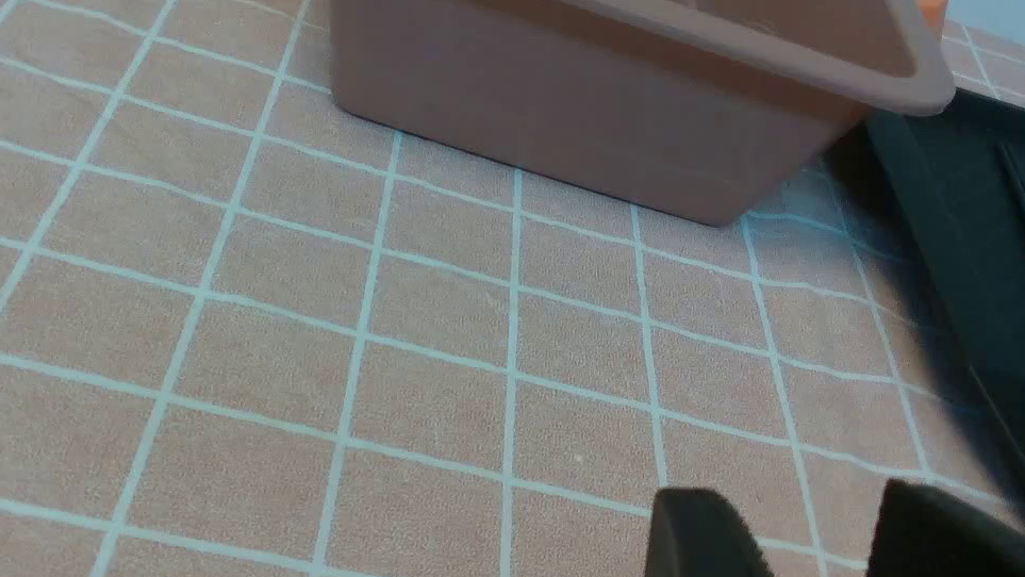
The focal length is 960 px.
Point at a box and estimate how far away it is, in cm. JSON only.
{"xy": [596, 106], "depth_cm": 32.9}
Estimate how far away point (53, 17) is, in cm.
34.6
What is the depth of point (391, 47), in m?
0.323
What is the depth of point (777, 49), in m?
0.294
